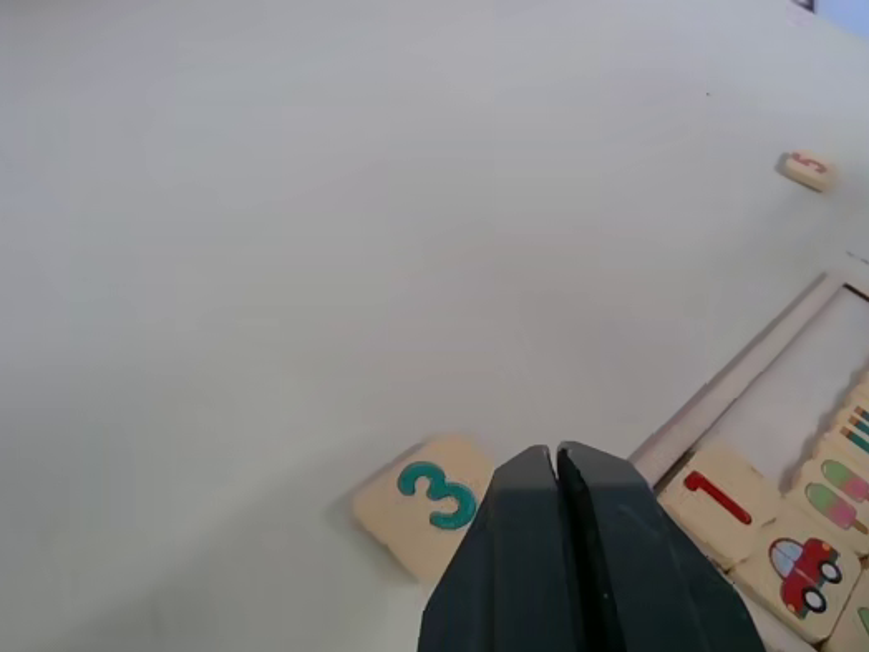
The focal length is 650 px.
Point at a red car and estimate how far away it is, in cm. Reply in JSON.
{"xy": [805, 564], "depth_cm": 17.6}
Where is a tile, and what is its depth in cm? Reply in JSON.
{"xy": [418, 506], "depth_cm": 15.9}
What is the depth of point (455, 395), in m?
0.188
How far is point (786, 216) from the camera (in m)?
0.325
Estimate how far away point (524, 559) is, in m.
0.068
